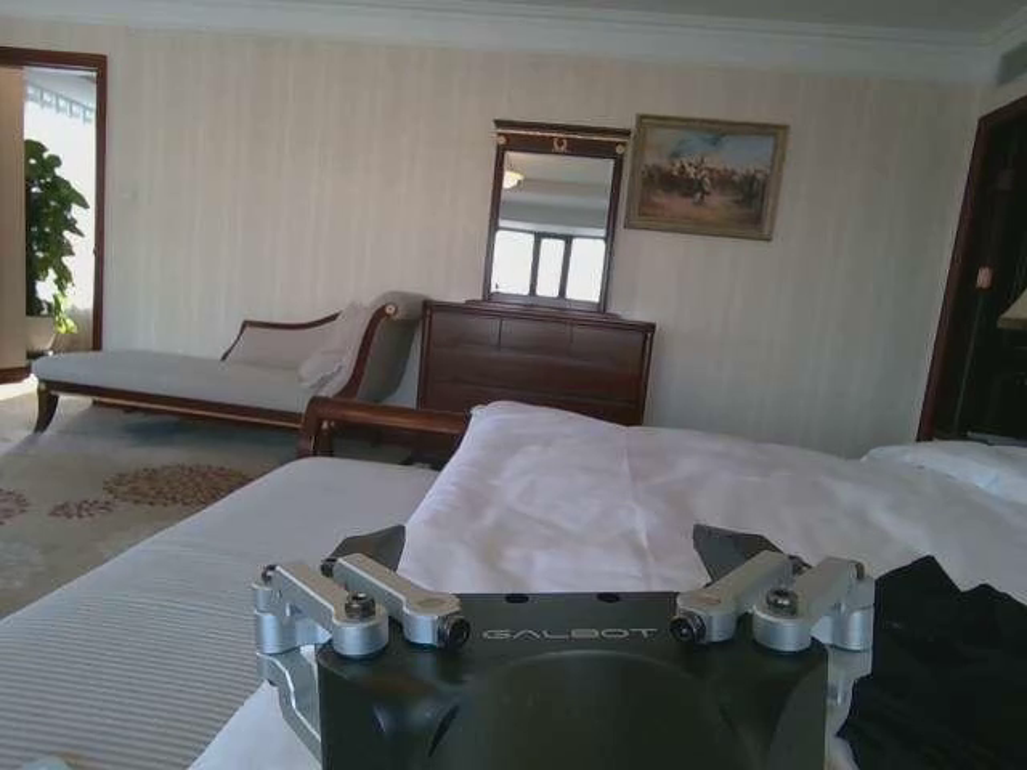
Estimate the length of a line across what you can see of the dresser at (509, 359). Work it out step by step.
Physical span ≈ 109.4 cm
Opposite edges: (422, 352), (646, 370)
Span in the image = √((646 - 422)² + (370 - 352)²) = 225 px
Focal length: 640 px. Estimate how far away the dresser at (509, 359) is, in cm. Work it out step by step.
Depth = focal length × physical span / span in the image = 640 × 109.4 / 225 = 311.2 cm
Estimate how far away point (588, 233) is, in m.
3.424
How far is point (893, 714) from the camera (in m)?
0.408
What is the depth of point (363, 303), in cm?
357.6
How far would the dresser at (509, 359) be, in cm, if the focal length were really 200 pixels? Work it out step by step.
Depth = focal length × physical span / span in the image = 200 × 109.4 / 225 = 97.2 cm
